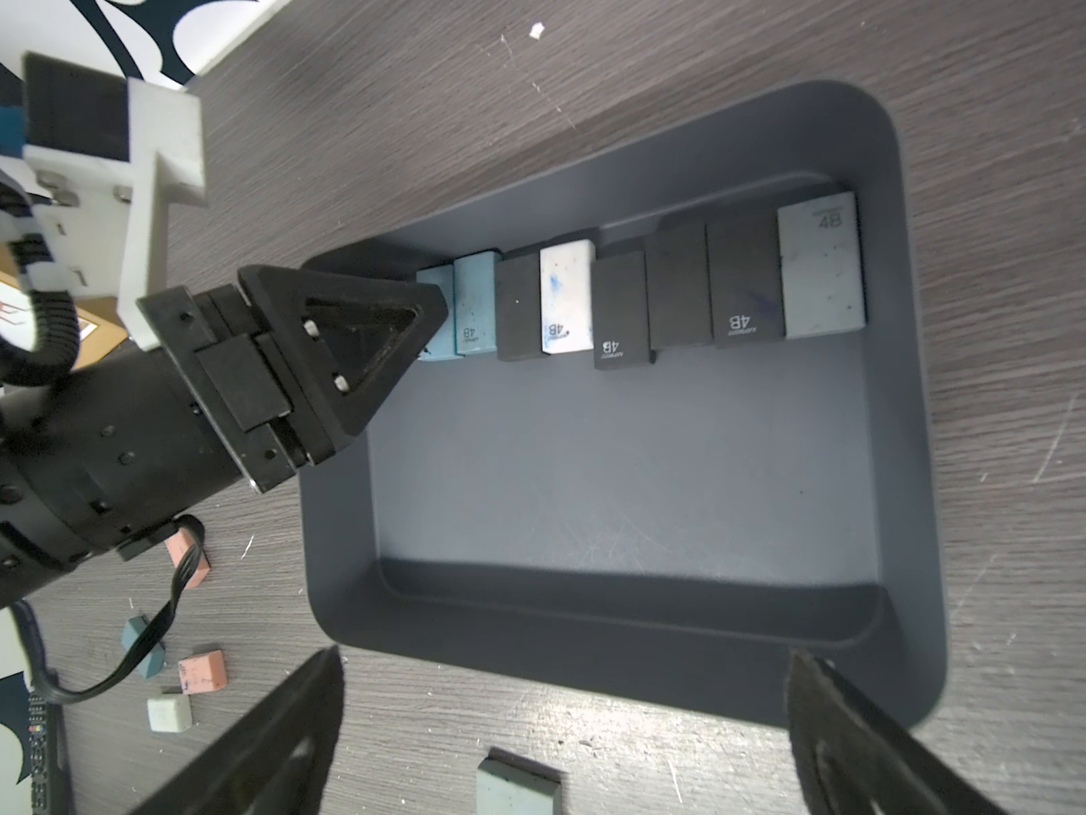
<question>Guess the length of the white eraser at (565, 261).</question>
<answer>46 mm</answer>
